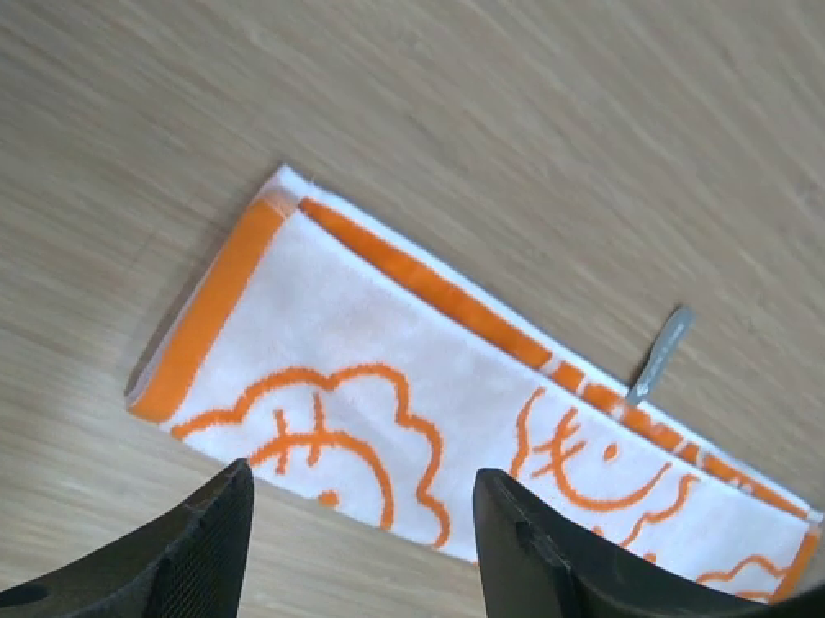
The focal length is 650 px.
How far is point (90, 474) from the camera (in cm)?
28.1
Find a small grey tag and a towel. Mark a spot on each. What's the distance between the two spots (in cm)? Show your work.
Small grey tag: pixel (681, 319), depth ≈ 37.5 cm
Towel: pixel (328, 355), depth ≈ 30.1 cm
Difference in the image plane ≈ 20.2 cm
Depth difference = 37.5 - 30.1 = 7.4 cm
Straight-line distance = sqrt(difference in the image plane^2 + depth difference^2) = sqrt(20.2^2 + 7.4^2) = 21.5 cm
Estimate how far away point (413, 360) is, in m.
0.316
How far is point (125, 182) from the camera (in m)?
0.248
